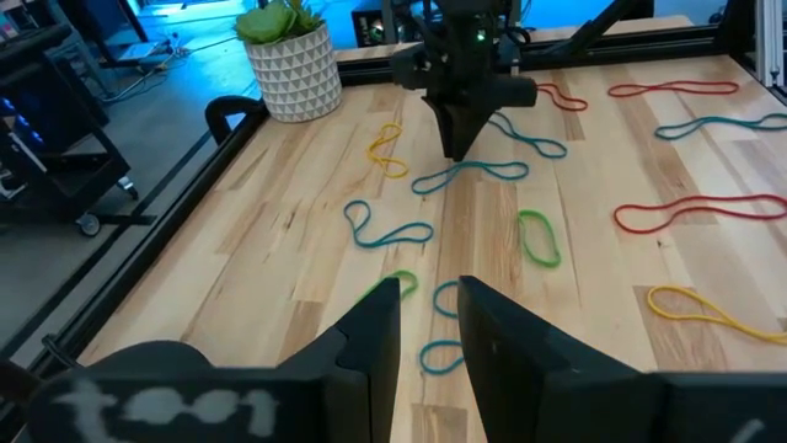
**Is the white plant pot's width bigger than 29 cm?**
no

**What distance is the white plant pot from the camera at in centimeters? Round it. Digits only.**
59

